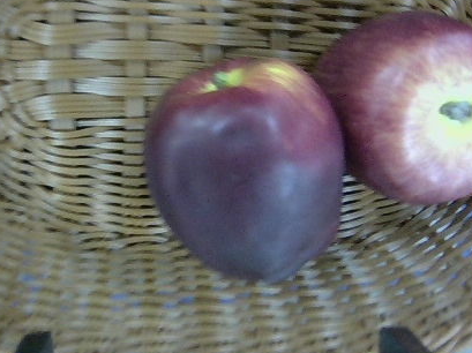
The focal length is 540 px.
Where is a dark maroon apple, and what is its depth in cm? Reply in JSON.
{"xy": [246, 160], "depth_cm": 18.6}
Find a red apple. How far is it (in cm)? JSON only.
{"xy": [431, 99], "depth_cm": 19.5}
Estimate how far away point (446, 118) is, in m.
0.20
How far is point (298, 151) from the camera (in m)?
0.18
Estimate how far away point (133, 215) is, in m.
0.26
